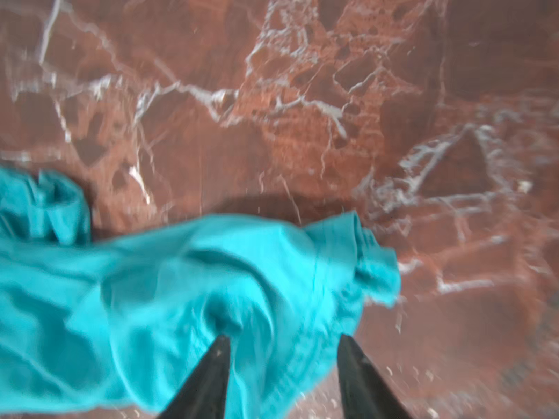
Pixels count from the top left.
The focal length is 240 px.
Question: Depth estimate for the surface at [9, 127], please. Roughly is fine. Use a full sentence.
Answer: From the lens, the surface at [9, 127] is about 20 centimeters away.

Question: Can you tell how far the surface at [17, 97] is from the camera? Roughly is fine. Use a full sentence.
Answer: From where the picture was taken, the surface at [17, 97] is about 19 centimeters away.

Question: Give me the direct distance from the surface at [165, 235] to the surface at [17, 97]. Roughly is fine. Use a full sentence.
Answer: The real-world distance between the surface at [165, 235] and the surface at [17, 97] is approximately 16 centimeters.

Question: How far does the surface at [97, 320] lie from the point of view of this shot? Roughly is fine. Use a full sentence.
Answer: The image puts the surface at [97, 320] at a depth of 17 centimeters.

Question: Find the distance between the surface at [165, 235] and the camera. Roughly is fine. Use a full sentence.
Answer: From the lens, the surface at [165, 235] is about 18 centimeters away.

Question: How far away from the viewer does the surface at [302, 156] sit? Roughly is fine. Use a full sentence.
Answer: Relative to the camera, the surface at [302, 156] sits at a depth of 16 centimeters.

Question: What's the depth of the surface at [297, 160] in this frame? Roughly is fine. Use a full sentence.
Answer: Measured from the camera, the surface at [297, 160] is 16 centimeters away.

